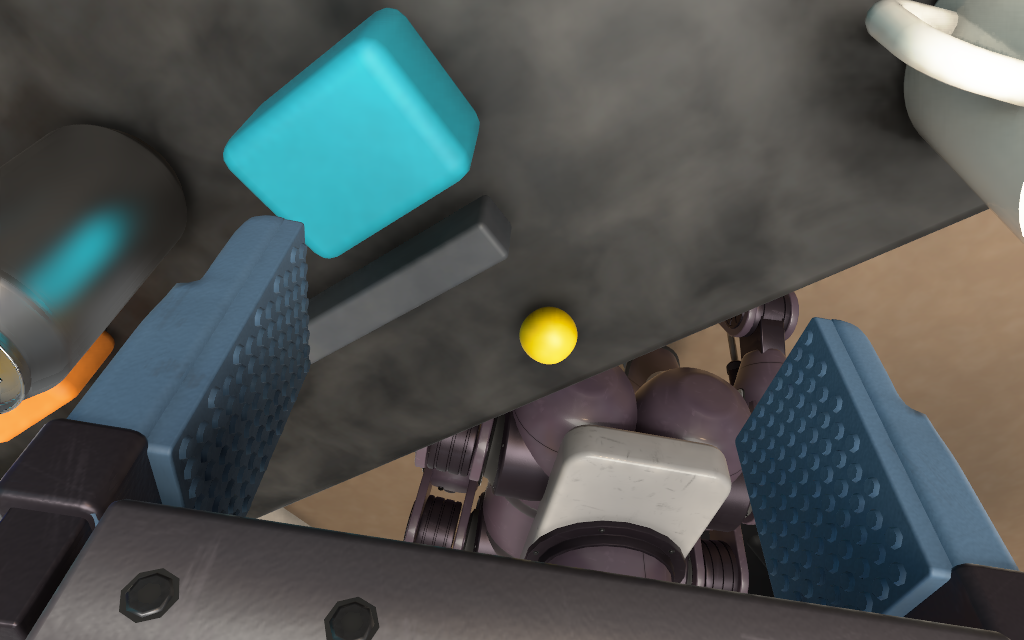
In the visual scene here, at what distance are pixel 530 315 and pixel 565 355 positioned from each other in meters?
0.027

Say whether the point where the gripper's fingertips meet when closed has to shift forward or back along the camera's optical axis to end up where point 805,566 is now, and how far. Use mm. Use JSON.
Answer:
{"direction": "back", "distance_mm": 22}

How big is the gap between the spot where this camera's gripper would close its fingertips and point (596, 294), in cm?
20.3

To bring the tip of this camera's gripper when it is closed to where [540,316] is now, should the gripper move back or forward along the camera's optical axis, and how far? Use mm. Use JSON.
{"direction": "forward", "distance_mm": 193}

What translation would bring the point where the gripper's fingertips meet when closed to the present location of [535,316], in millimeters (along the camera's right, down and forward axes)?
(5, -6, 195)

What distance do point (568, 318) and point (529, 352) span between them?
26 mm

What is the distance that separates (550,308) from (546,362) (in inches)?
1.08

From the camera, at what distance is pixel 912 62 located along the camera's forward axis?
0.185m

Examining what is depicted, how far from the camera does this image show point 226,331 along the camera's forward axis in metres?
0.092

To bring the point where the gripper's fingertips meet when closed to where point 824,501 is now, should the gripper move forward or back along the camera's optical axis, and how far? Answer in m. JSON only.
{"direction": "back", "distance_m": 0.024}

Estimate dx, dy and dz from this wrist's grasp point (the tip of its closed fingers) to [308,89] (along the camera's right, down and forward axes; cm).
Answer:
(-7.6, -8.3, 9.0)

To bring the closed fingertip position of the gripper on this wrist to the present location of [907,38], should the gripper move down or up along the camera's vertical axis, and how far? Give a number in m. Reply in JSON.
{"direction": "up", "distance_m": 0.085}

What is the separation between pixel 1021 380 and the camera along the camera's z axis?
134.9cm

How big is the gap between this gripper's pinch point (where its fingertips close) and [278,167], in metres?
0.154

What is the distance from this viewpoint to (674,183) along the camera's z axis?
288 mm

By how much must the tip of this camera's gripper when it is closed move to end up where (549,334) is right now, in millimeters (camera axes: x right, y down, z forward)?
(12, 3, 189)

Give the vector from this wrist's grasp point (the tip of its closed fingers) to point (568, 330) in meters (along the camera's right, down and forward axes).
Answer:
(0.022, 0.001, 0.193)

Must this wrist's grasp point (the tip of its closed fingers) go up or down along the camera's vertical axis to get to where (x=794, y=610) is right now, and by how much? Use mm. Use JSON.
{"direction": "down", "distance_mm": 25}

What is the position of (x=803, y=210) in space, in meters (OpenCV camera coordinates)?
(0.132, -0.049, 0.293)

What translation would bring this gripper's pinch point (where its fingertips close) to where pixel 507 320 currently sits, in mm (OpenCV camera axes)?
(-9, -4, 214)
